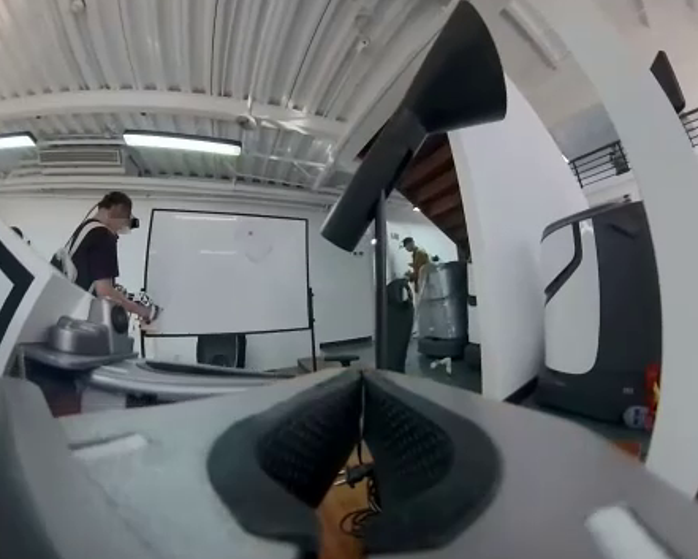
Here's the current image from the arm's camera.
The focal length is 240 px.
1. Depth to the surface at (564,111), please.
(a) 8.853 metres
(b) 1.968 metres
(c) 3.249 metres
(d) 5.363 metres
(c)
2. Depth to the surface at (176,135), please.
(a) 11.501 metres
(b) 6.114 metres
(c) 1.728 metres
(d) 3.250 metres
(c)
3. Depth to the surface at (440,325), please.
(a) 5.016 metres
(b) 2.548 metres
(b)
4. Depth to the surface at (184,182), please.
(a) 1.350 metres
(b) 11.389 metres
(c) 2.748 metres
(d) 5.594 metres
(c)
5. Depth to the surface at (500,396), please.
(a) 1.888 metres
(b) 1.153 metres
(b)
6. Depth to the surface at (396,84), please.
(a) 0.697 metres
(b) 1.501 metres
(b)
